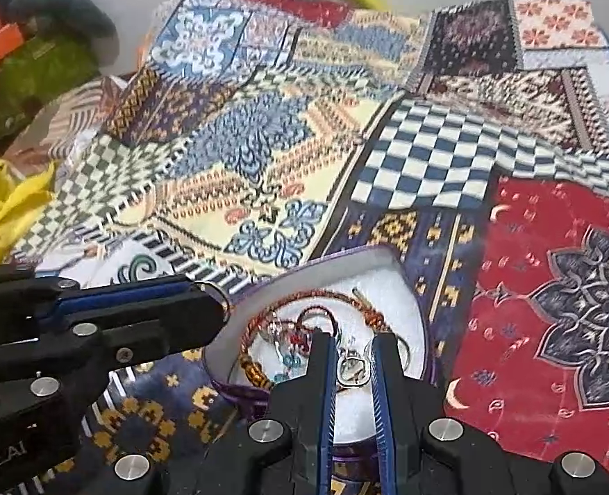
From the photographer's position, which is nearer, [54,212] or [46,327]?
[46,327]

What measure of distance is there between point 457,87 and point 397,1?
0.902m

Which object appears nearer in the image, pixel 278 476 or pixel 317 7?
pixel 278 476

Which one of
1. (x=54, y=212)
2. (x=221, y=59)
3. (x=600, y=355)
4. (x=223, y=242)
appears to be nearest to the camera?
(x=600, y=355)

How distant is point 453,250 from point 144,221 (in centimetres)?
19.2

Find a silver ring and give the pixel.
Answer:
(351, 370)

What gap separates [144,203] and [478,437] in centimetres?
29.8

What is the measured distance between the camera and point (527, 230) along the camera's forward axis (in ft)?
0.690

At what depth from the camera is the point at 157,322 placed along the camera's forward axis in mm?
126

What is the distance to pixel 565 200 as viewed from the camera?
22.0cm

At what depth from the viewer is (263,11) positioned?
57.2cm

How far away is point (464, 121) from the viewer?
11.98 inches

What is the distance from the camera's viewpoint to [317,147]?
302 millimetres

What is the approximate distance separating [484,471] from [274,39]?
57.8 centimetres

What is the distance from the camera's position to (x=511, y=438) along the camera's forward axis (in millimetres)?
139

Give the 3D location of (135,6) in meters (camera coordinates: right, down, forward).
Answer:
(-0.676, -0.920, 1.381)

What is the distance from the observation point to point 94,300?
0.127 meters

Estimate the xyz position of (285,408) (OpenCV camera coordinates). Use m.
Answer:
(-0.004, 0.034, 0.087)
